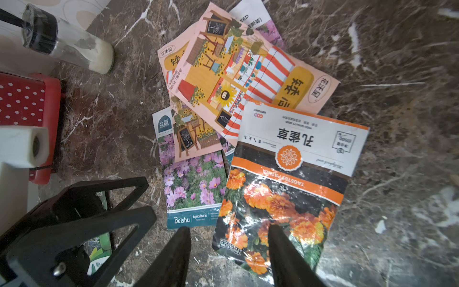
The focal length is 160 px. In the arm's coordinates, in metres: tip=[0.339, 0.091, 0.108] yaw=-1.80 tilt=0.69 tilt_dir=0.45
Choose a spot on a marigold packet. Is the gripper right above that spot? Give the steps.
Marigold packet: at (286, 198)
Going straight down, the gripper lands at: (267, 197)
Error right in the picture: about 0.018 m
Error up in the picture: about 0.001 m
Picture right, in the arm's axes = (cos(yaw), sin(yaw)) = (cos(-1.80), sin(-1.80)) = (-0.227, -0.974)
Picture up, in the arm's axes = (-sin(yaw), cos(yaw)) = (0.974, -0.227)
Move = error right * picture right + error up * picture up = 0.018 * (-0.227, -0.974) + 0.001 * (0.974, -0.227) = (-0.003, -0.018) m
Goal = tip + move = (0.339, 0.091) + (-0.003, -0.018) = (0.336, 0.073) m
Distance to move = sqrt((-0.003)^2 + (-0.018)^2) = 0.018 m
Lined up (within 0.02 m)? 0.018 < 0.02, so yes
